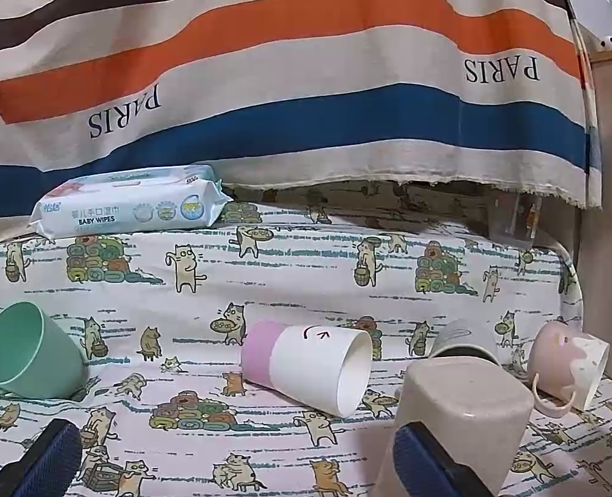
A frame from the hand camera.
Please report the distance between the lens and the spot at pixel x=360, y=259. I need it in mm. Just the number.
408
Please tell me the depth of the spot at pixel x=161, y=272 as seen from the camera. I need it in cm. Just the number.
35.9
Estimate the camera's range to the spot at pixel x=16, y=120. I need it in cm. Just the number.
32.9
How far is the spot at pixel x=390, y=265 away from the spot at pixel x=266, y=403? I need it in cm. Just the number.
20.6
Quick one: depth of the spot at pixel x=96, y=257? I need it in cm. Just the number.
34.2
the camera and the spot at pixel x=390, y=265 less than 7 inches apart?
no
